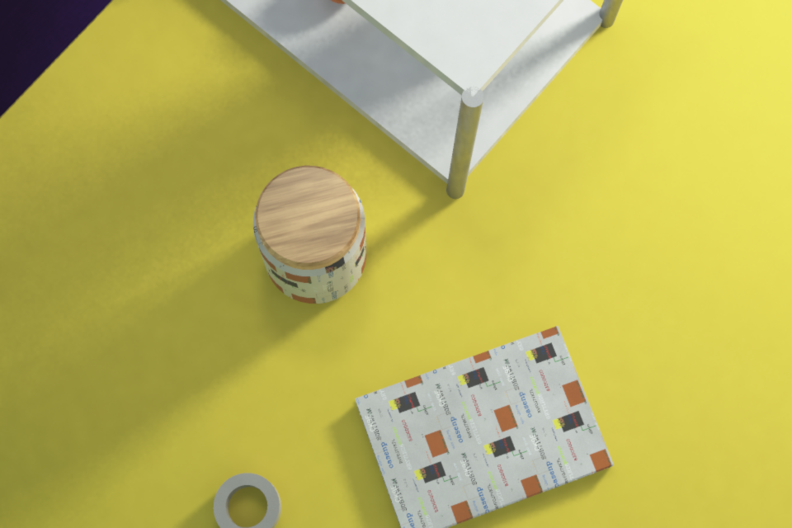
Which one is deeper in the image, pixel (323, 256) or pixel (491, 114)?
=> Pixel (491, 114)
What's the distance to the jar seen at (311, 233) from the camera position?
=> Approx. 36.4 in
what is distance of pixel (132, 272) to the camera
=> Approx. 40.9 in
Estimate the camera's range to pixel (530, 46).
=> Approx. 42.4 in
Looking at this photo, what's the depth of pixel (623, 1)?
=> Approx. 43.4 in
